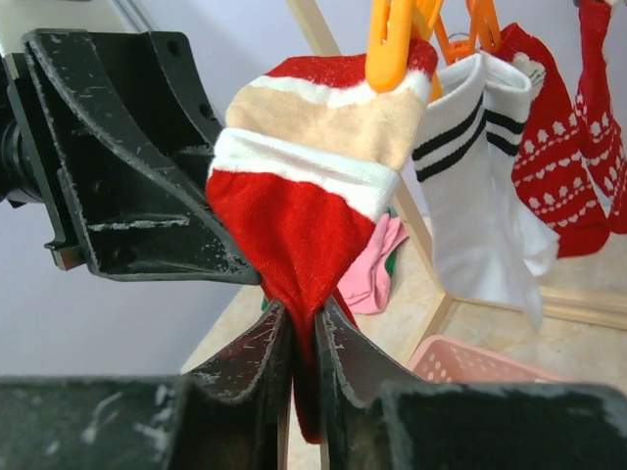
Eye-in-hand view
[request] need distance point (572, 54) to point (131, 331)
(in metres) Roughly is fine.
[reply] Around 0.83 metres.
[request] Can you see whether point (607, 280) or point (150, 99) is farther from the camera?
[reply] Point (607, 280).
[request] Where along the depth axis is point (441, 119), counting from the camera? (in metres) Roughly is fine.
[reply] Around 0.23 metres.
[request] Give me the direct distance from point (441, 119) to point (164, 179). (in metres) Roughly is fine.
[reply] Around 0.15 metres.
